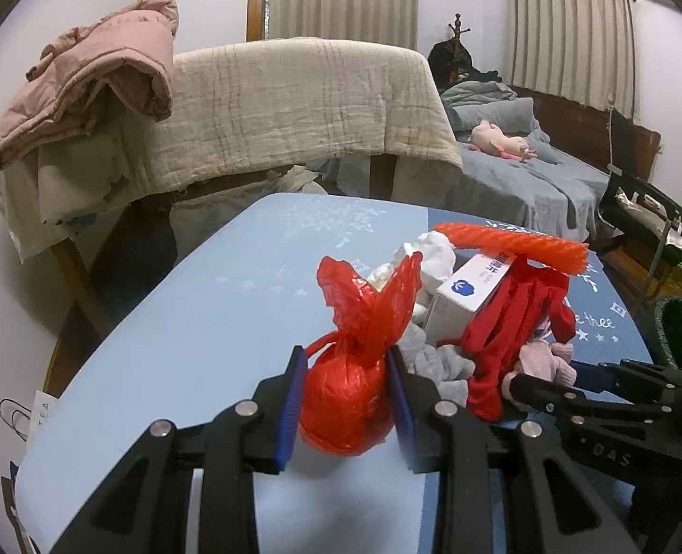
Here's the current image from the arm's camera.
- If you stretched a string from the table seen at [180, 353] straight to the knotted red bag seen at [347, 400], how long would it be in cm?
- approximately 17.3 cm
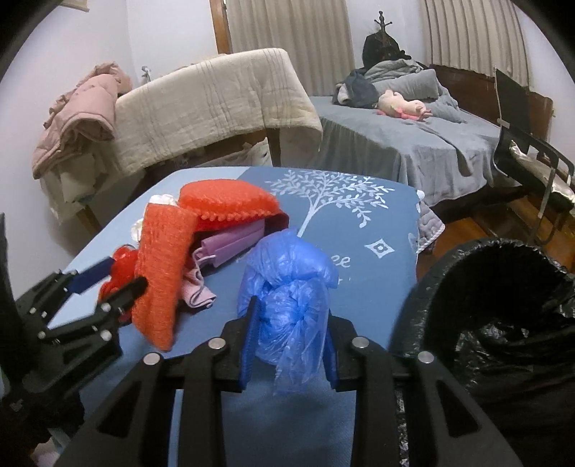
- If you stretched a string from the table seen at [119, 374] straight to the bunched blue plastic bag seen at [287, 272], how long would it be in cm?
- approximately 20.7 cm
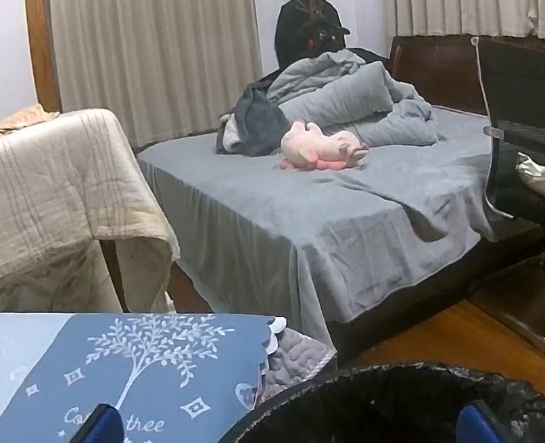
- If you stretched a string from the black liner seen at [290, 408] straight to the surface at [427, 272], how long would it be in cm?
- approximately 92.0 cm
